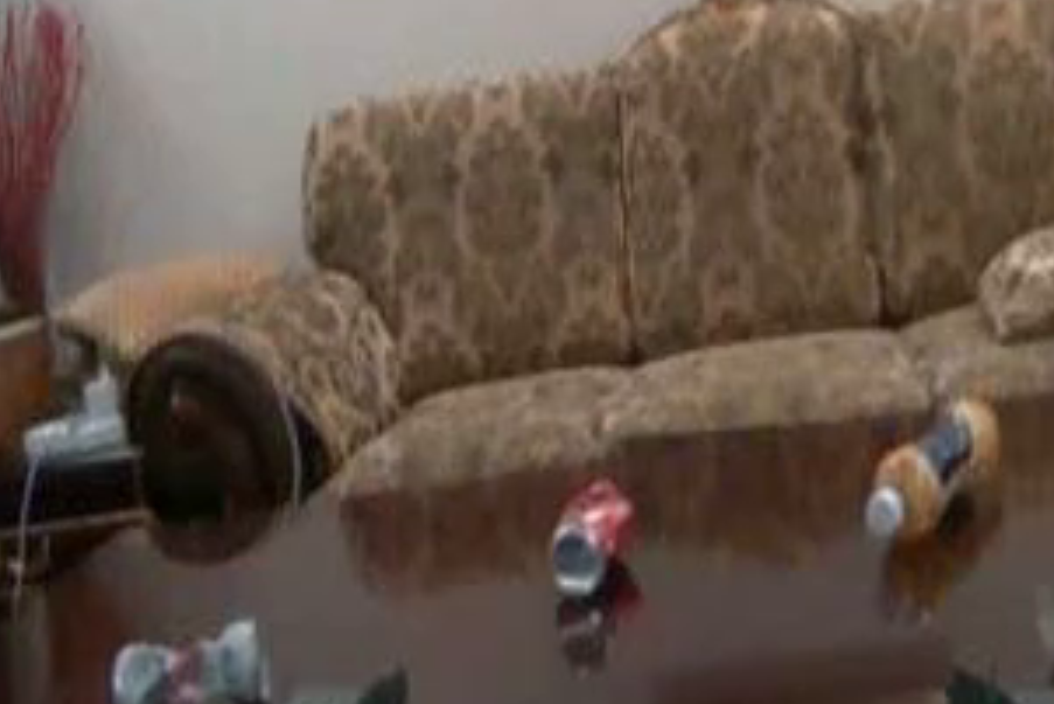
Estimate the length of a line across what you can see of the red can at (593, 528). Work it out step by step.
Real span ≈ 10.5 cm
Edges: (557, 584), (619, 491)
Span in the image = √((619 - 557)² + (584 - 491)²) = 112 px
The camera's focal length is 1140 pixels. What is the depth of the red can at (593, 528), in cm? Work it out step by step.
Depth = focal length · real span / span in the image = 1140 · 10.5 / 112 = 106.9 cm
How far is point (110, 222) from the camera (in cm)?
298.0
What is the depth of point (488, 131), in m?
2.554
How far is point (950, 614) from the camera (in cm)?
91.0
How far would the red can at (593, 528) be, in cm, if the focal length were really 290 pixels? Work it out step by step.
Depth = focal length · real span / span in the image = 290 · 10.5 / 112 = 27.2 cm
